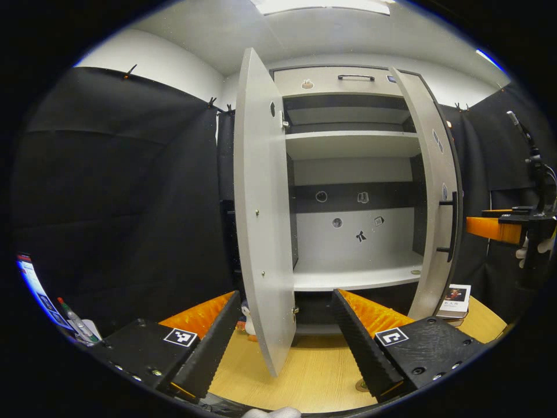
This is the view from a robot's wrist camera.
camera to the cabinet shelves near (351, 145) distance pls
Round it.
about 49 centimetres
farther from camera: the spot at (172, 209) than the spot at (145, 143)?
yep
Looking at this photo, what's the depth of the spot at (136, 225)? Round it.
about 64 centimetres
